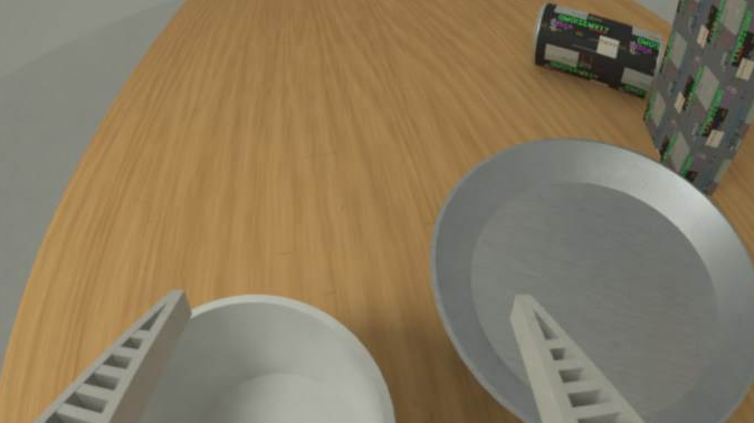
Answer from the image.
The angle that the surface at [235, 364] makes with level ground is 72°.
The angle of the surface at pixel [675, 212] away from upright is 46°.
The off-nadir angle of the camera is 43°.
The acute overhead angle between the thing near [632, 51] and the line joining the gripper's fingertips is 30°.
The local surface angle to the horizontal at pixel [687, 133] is 90°.
